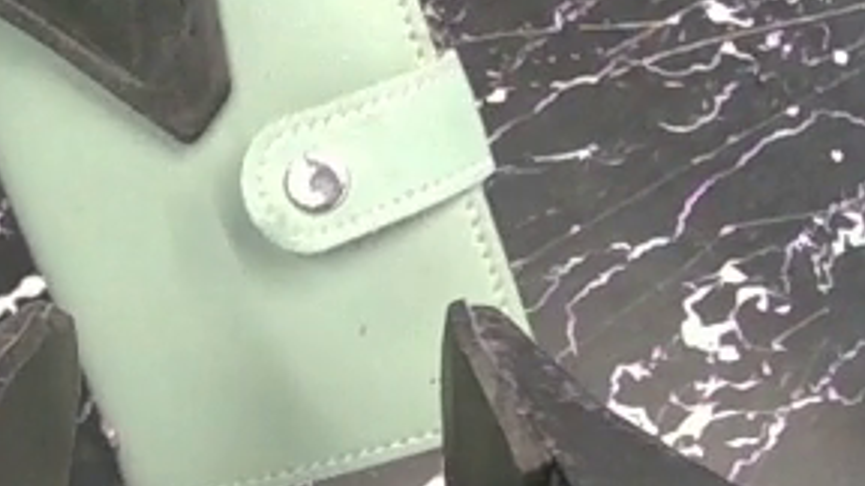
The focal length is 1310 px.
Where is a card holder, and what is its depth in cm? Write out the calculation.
Location: (259, 253)
Opposite edges: (43, 272), (473, 95)
Size in pixels = √((473 - 43)² + (272 - 95)²) = 465 px
Physical size ≈ 8.0 cm
Depth = focal length · physical size / size in pixels = 1310 · 8.0 / 465 = 22.5 cm
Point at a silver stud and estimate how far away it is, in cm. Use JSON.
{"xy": [313, 178], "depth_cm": 21.3}
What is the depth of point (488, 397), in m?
0.111
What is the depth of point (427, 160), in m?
0.213
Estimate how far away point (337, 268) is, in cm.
21.7
